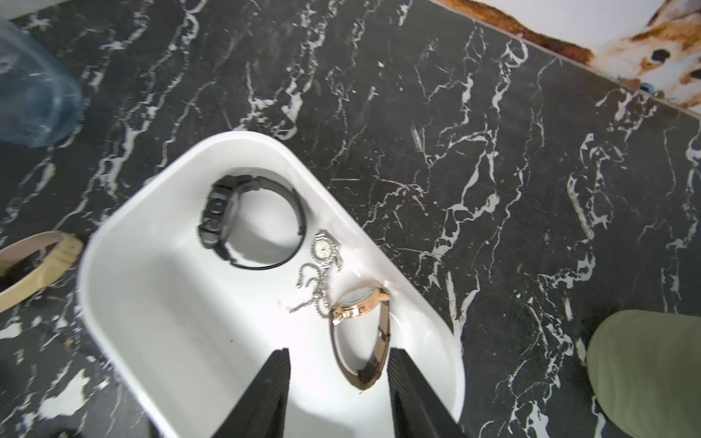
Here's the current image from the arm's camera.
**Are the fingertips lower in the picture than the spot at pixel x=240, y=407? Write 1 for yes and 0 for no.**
0

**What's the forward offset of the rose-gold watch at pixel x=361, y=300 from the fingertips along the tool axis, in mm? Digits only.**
87

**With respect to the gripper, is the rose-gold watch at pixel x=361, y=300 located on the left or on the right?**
right

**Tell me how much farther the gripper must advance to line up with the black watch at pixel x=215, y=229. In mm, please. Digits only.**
96

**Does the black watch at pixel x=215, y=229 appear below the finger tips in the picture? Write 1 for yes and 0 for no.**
0

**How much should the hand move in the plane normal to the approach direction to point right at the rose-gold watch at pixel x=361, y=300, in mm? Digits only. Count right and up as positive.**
(15, -53)

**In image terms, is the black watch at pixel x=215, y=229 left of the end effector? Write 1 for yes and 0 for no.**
1

